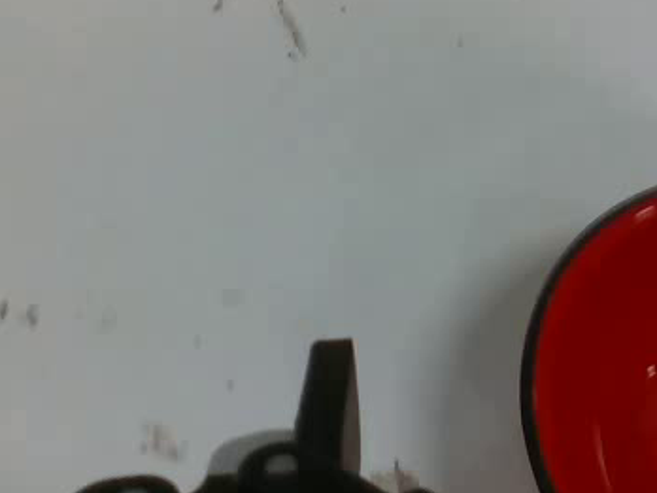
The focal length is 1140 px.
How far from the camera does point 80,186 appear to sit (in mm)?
391

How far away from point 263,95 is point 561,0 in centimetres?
12.1

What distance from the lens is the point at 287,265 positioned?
0.38m

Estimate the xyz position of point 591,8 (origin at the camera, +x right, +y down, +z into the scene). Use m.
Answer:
(0.100, -0.091, 0.428)

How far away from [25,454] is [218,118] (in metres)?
0.13

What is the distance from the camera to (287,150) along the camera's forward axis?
0.40 meters

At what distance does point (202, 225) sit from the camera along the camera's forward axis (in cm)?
38.2

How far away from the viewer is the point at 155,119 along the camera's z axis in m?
0.40

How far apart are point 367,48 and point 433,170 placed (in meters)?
0.06

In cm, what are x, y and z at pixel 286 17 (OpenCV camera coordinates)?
(-1.6, -8.5, 42.6)

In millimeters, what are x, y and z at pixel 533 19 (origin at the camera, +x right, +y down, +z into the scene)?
(77, -86, 425)

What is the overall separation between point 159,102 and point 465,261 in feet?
0.40

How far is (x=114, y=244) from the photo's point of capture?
37.9cm

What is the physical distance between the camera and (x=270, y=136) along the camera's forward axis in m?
0.40

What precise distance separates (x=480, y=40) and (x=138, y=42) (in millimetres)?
125

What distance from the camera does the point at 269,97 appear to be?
0.41 metres

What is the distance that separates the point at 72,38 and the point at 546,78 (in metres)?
0.17

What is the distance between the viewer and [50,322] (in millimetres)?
366
